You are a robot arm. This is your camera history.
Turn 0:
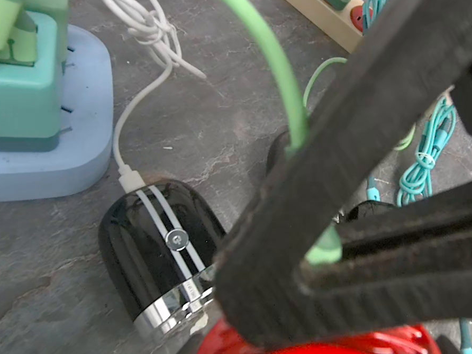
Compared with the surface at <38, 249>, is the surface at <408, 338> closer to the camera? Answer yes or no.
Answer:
Yes.
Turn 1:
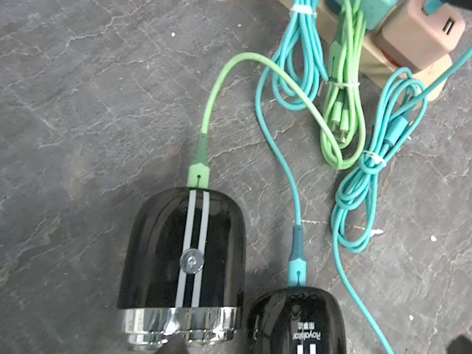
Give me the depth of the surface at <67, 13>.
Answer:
9.0 inches.
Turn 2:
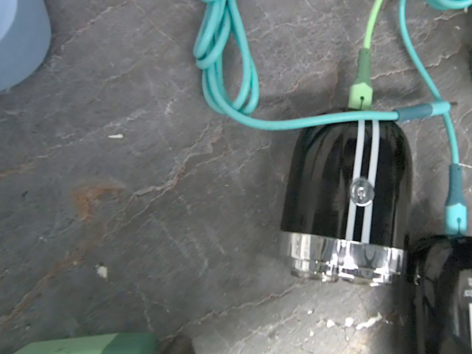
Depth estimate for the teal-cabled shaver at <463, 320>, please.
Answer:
5.3 inches.
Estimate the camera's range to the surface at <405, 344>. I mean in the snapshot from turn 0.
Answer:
2.5 inches.
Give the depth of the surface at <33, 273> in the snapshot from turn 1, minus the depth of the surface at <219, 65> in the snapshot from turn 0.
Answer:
-4.2 inches.
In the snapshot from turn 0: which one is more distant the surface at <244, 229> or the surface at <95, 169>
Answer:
The surface at <95, 169>.
